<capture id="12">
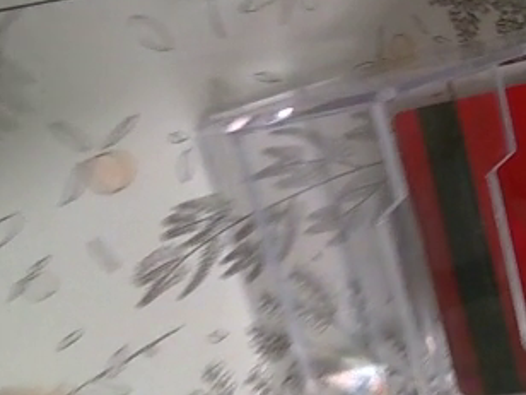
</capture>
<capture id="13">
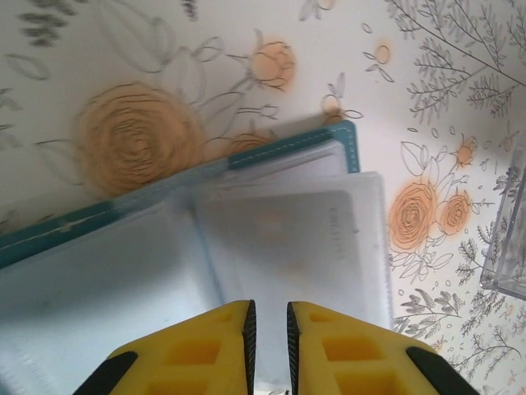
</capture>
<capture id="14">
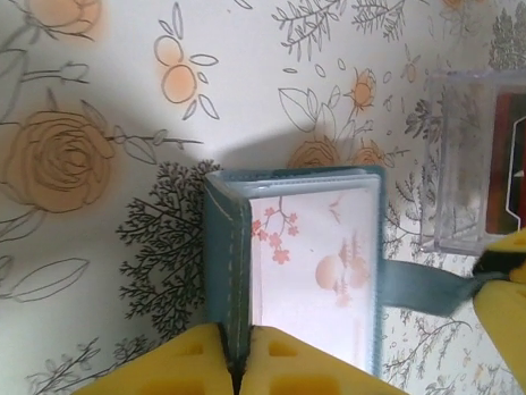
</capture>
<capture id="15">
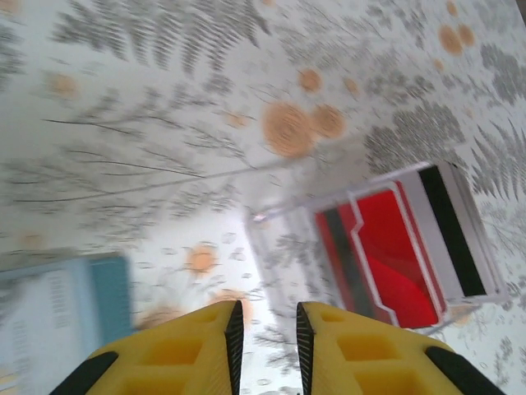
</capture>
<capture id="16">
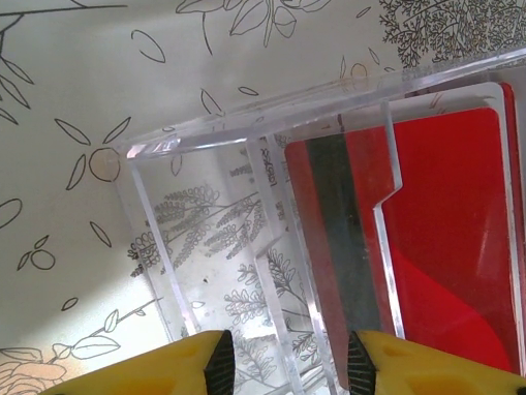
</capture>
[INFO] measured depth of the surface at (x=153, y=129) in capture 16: 0.114 metres.
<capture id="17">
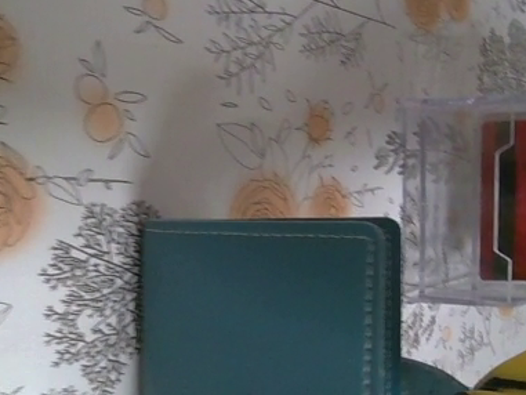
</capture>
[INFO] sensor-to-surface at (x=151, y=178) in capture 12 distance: 0.160 metres.
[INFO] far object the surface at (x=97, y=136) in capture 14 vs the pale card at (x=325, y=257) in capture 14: The pale card at (x=325, y=257) in capture 14.
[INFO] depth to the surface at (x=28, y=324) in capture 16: 0.102 metres.
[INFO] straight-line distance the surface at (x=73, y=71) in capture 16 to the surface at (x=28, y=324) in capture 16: 0.064 metres.
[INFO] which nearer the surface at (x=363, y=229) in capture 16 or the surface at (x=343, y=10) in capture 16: The surface at (x=363, y=229) in capture 16.
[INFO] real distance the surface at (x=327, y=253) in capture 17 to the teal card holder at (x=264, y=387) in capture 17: 0.041 metres.
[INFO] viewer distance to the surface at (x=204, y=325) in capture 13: 0.074 metres.
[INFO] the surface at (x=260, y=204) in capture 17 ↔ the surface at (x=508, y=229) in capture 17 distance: 0.160 metres.
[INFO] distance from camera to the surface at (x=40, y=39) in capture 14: 0.102 metres.
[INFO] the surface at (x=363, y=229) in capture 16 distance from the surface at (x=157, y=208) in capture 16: 0.060 metres.
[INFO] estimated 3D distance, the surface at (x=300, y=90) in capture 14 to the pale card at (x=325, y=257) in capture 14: 0.065 metres.
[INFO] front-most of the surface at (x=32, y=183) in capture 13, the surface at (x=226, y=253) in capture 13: The surface at (x=32, y=183) in capture 13.
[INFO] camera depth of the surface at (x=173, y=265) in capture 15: 0.193 metres.
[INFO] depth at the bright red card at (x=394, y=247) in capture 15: 0.198 metres.
